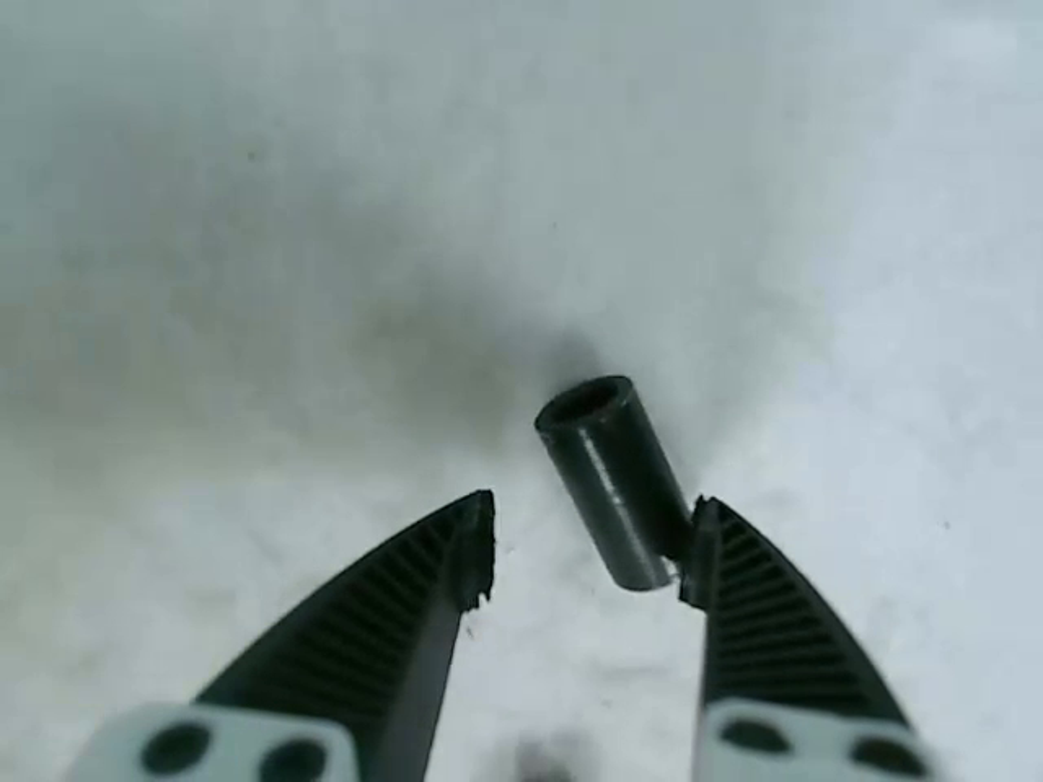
(1) narrower than 0.033 m, the black sleeve?
Solution: Yes.
(2) How long would the black sleeve be if I held it up to a ruler? (in metres) Answer in a sentence.
Solution: It comes to about 0.04 m.
(3) What is the distance between the camera and the black sleeve? (in metres) Tell me briefly.
Solution: Estimated at 0.11 m.
